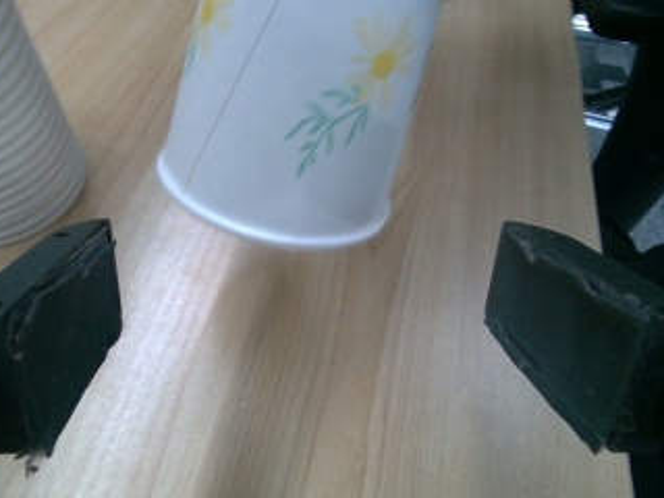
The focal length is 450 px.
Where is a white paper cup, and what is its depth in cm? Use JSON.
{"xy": [281, 158], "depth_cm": 11.2}
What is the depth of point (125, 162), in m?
0.21
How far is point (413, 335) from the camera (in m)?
0.18
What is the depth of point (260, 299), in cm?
18.0
